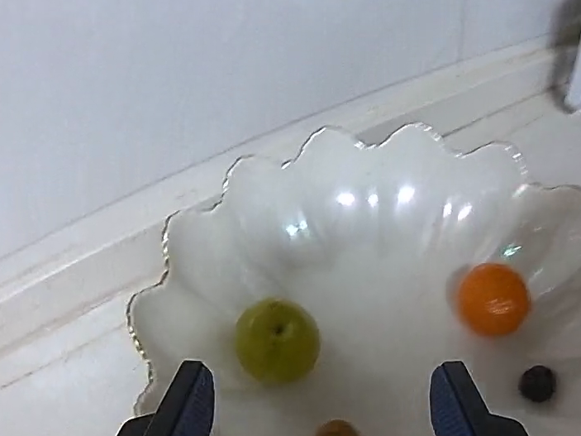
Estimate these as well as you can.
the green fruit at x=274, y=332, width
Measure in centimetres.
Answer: 4.5
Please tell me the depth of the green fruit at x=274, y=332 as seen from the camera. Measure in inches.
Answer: 10.3
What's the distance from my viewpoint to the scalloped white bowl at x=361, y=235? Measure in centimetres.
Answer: 34.8
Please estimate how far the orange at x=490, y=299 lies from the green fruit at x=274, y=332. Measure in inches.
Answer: 4.9
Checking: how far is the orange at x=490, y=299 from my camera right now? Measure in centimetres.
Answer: 28.4
